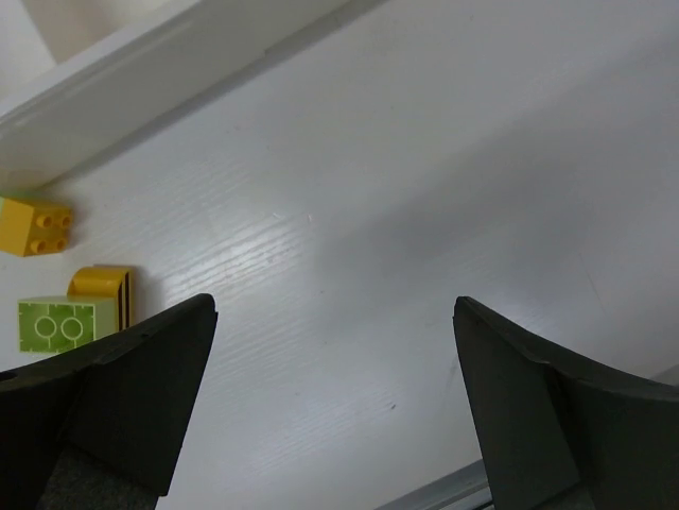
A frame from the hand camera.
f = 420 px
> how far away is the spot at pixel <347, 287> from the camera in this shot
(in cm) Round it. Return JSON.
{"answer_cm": 27}
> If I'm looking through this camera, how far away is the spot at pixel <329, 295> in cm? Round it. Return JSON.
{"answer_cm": 27}
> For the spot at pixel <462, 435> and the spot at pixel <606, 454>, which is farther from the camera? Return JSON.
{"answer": "spot at pixel <462, 435>"}
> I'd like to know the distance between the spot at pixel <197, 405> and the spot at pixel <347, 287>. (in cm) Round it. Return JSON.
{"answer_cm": 13}
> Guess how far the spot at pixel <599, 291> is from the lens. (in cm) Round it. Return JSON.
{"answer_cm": 27}
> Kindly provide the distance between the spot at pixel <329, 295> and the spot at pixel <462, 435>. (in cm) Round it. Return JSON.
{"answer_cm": 13}
